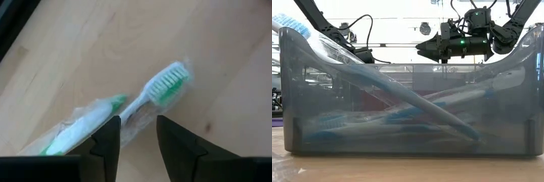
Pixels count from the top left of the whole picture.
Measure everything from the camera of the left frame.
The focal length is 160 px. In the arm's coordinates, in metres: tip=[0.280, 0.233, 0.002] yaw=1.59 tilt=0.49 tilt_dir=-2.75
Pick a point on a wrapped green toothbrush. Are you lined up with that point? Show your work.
Wrapped green toothbrush: at (165, 86)
Going straight down, the gripper lands at: (137, 121)
Gap right in the image ≈ 0.018 m
Gap up in the image ≈ 0.023 m
Image right, in the arm's axes = (cos(yaw), sin(yaw)) = (cos(1.59), sin(1.59)) = (-0.019, 1.000)
Image up, in the arm's axes = (-sin(yaw), cos(yaw)) = (-1.000, -0.019)
Move = gap right * image right + gap up * image up = 0.018 * (-0.019, 1.000) + 0.023 * (-1.000, -0.019) = (-0.023, 0.018) m
New position = tip + move = (0.280, 0.233) + (-0.023, 0.018) = (0.257, 0.251) m
Length of the move = sqrt((-0.023)^2 + 0.018^2) = 0.029 m
Lined up (within 0.02 m)? 0.029 >= 0.02, so no
